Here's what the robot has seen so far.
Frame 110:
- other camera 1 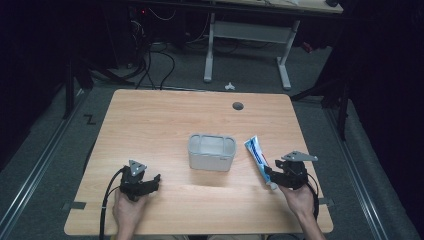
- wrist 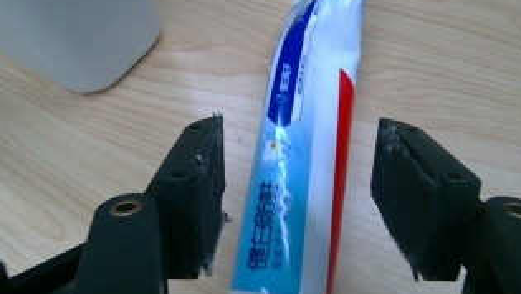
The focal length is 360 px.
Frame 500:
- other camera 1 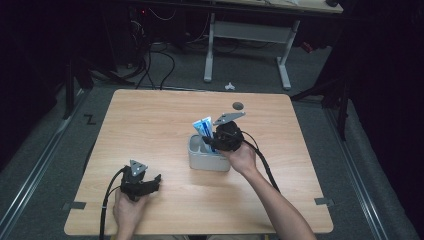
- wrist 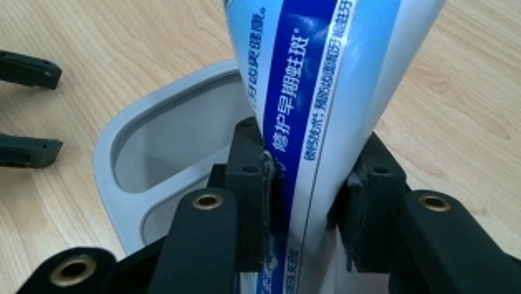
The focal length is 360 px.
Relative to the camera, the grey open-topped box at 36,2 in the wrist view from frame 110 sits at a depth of 0.144 m.
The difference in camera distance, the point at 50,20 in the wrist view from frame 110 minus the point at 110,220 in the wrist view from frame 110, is 0.087 m.
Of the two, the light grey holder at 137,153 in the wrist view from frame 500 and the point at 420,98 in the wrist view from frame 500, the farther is the point at 420,98 in the wrist view from frame 500.
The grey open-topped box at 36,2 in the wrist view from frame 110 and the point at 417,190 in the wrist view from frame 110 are 0.156 m apart.
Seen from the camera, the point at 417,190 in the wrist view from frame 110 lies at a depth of 0.078 m.
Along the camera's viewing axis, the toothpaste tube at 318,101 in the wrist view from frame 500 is 0.068 m out.
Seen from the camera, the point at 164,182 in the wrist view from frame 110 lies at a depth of 0.073 m.
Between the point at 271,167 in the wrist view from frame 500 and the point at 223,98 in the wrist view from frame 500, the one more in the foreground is the point at 271,167 in the wrist view from frame 500.
